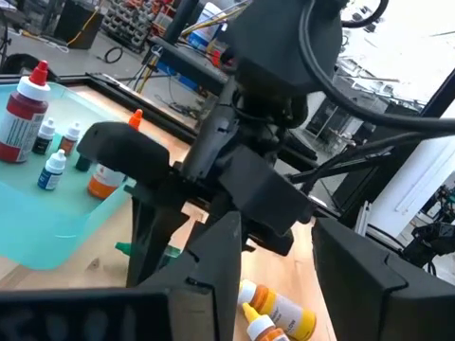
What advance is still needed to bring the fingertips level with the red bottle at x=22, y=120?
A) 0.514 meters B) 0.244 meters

B

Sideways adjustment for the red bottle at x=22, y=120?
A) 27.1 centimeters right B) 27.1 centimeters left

B

